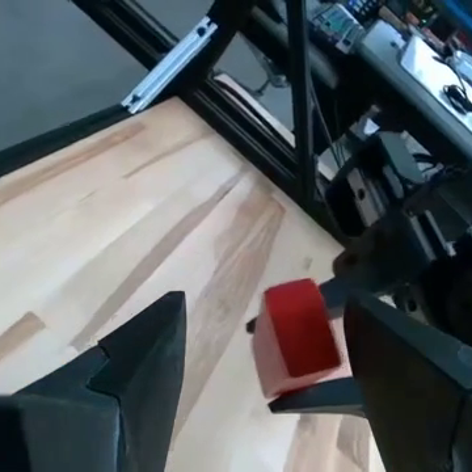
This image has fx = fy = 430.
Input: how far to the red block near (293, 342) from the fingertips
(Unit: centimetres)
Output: 1.1 centimetres
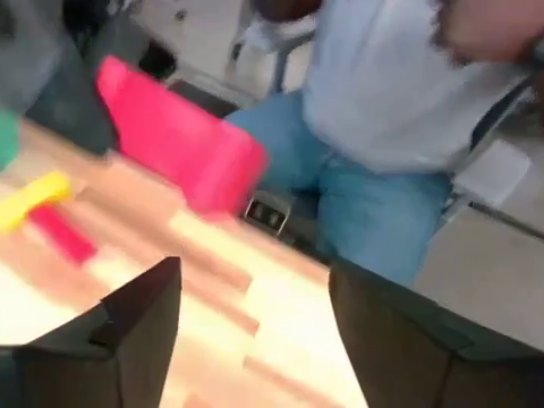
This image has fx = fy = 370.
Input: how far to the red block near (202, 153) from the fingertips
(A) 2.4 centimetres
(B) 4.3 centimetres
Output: B
